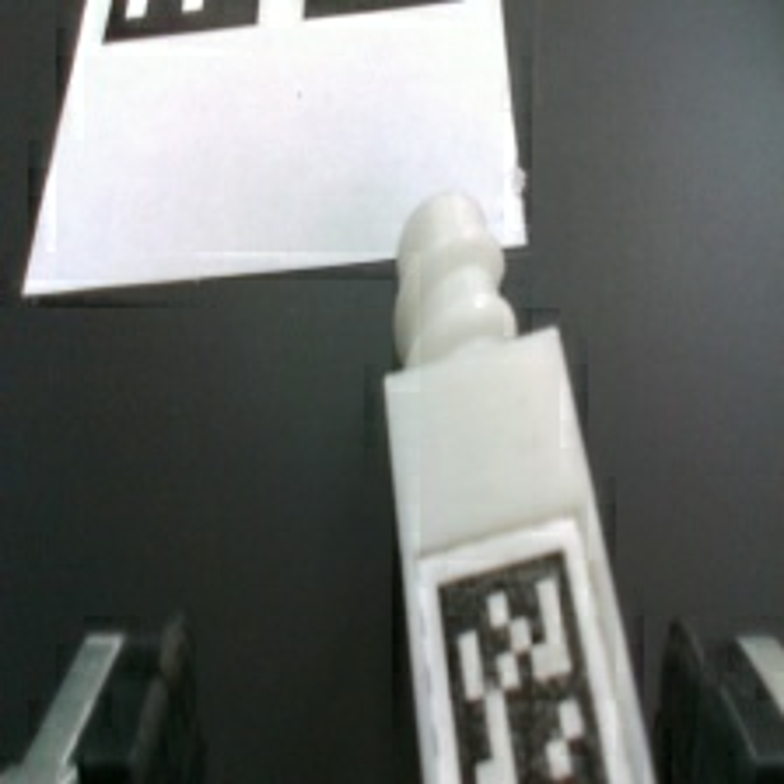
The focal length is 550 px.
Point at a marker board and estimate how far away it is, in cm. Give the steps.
Position in the image: (281, 148)
Edges: (53, 149), (510, 104)
Size in pixels = sqrt((510 - 53)^2 + (149 - 104)^2) = 459 px
Physical size: about 13.1 cm
Distance from the camera = focal length * physical size / size in pixels = 550 * 13.1 / 459 = 15.7 cm
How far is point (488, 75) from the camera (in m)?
0.157
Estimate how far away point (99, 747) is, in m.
0.066
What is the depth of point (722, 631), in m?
0.110
